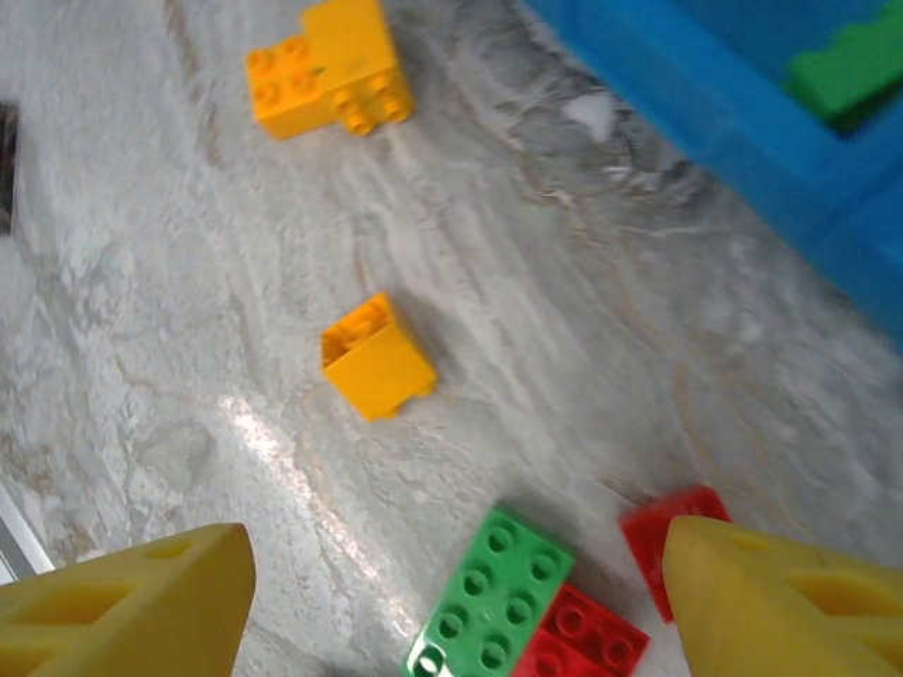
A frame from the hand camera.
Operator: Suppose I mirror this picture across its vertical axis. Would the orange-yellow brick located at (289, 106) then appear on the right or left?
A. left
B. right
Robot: B
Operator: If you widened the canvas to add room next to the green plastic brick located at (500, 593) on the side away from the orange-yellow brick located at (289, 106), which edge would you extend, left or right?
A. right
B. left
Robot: A
